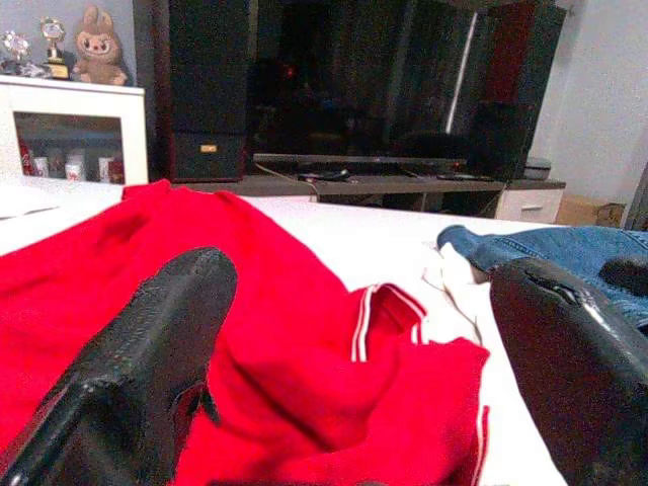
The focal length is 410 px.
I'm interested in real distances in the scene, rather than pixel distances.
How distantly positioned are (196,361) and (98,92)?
1227mm

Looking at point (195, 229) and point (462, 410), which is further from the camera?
point (195, 229)

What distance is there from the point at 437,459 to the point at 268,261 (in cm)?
28.8

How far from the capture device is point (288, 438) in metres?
0.20

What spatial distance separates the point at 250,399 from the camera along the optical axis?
21.6 cm

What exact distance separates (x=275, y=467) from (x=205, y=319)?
0.13m

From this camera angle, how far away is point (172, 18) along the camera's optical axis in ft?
3.79

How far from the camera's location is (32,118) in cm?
104.0

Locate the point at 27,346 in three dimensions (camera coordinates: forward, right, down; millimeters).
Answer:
(256, -187, 64)

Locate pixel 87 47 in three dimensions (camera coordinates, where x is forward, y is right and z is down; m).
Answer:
(1.274, -0.748, -0.610)

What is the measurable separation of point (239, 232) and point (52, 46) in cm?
119.8

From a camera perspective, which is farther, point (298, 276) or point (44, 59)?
point (44, 59)

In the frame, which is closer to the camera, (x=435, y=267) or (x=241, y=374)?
(x=241, y=374)

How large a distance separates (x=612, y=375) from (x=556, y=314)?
15mm

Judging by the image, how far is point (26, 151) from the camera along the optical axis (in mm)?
1087

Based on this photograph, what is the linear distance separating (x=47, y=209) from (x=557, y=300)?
27.55 inches

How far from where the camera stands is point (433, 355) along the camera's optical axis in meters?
0.21

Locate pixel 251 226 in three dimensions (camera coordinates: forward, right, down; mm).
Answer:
(496, -92, -20)

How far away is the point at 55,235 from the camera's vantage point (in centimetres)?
41.3

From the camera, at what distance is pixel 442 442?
0.17m

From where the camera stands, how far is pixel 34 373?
233mm

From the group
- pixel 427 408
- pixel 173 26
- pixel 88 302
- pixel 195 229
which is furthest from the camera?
pixel 173 26

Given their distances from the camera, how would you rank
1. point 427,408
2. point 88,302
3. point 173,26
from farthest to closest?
point 173,26 → point 88,302 → point 427,408
